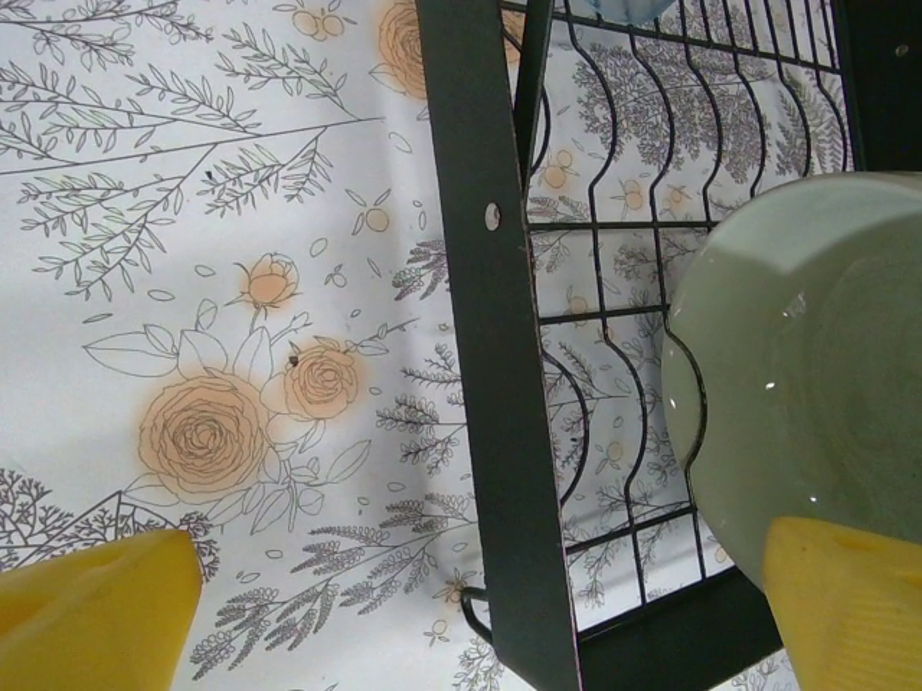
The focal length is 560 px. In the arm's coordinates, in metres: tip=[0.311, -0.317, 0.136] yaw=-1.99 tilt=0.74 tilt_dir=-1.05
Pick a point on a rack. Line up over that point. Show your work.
Rack: pixel (483, 360)
Going straight down, the gripper lands at: (315, 481)
Offset right in the image ≈ 0.044 m
Offset up in the image ≈ 0.041 m
Image right, in the arm's axes = (cos(yaw), sin(yaw)) = (cos(-1.99), sin(-1.99)) = (-0.407, -0.913)
Image up, in the arm's axes = (-sin(yaw), cos(yaw)) = (0.913, -0.407)
Move = offset right * image right + offset up * image up = 0.044 * (-0.407, -0.913) + 0.041 * (0.913, -0.407) = (0.020, -0.057) m
Target = tip + move = (0.311, -0.317) + (0.020, -0.057) = (0.331, -0.374) m
Distance to move = sqrt(0.020^2 + (-0.057)^2) = 0.060 m
Lined up before the move (within 0.02 m)? 0.060 >= 0.02, so no
